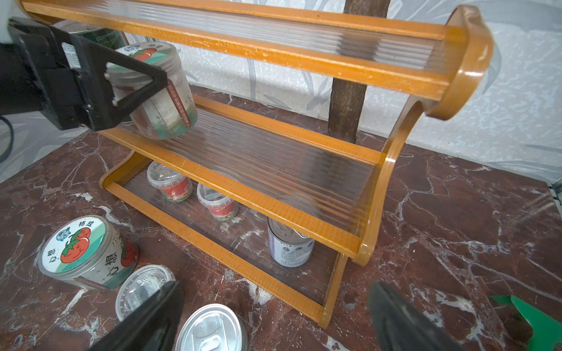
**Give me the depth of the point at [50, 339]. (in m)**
about 0.280 metres

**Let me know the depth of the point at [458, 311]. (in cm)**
about 29.0 centimetres

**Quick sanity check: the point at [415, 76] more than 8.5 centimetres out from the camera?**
yes

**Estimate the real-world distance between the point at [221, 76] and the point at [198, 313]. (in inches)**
about 26.3 inches

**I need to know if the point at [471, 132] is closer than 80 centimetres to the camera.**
yes

